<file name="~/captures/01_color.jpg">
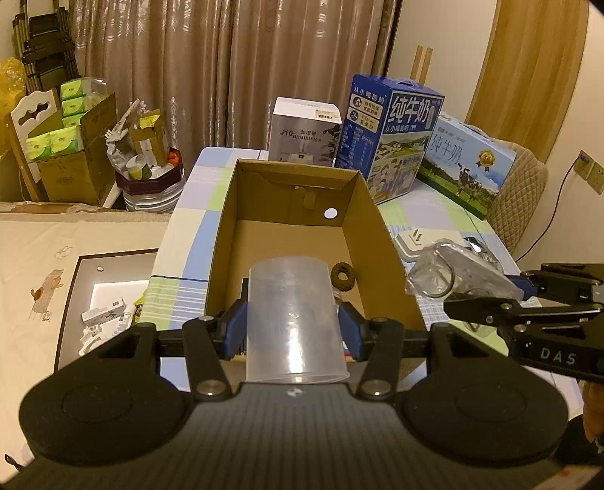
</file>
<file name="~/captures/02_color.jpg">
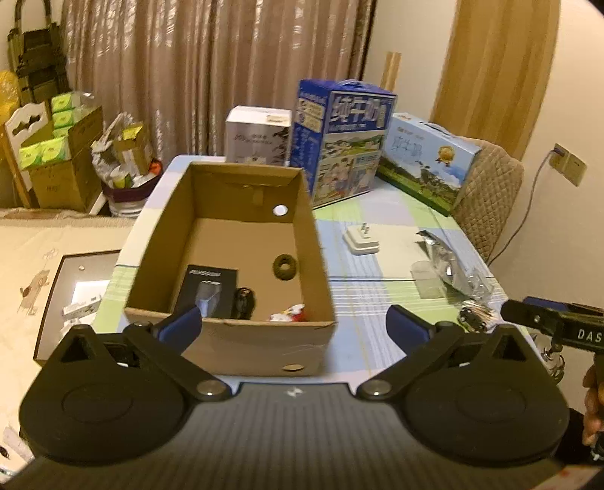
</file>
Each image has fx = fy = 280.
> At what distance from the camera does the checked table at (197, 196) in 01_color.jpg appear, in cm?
56.6 cm.
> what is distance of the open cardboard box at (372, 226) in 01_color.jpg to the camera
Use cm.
40.1 cm.
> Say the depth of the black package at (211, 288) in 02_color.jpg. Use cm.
37.4 cm.
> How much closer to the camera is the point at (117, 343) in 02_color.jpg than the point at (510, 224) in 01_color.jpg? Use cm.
81.3 cm.
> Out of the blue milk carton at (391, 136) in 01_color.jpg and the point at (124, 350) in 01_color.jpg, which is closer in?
The point at (124, 350) in 01_color.jpg.
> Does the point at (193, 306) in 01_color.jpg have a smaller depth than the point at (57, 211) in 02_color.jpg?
Yes.
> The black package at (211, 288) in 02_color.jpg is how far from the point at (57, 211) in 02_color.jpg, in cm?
106.9 cm.
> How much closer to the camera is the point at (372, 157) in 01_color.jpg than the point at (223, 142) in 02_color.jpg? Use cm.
109.7 cm.
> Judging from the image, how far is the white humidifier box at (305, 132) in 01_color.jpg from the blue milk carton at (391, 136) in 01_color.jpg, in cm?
16.8 cm.
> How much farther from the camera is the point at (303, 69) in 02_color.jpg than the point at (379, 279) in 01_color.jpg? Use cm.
97.7 cm.
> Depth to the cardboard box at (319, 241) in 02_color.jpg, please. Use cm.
35.5 cm.
